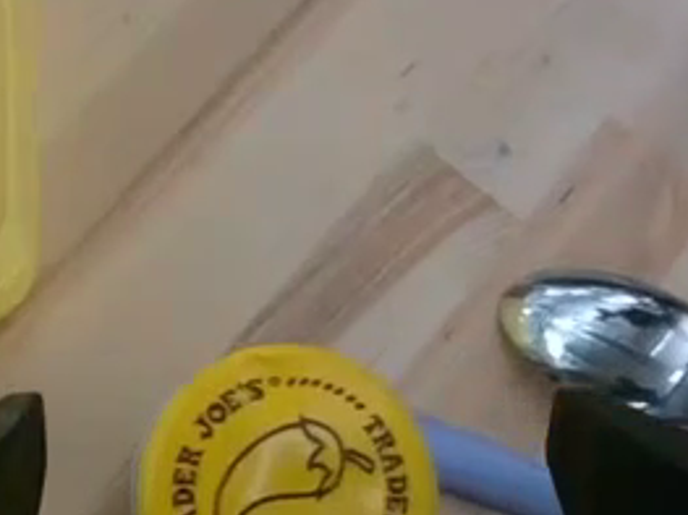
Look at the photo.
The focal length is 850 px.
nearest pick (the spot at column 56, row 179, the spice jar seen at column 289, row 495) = The spice jar seen at column 289, row 495.
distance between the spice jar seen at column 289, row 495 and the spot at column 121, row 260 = 137 millimetres.
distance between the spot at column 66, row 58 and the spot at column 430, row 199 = 125 millimetres.
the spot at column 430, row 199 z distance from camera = 271 millimetres.
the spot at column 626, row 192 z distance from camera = 283 millimetres.
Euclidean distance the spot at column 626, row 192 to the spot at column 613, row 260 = 24 millimetres.
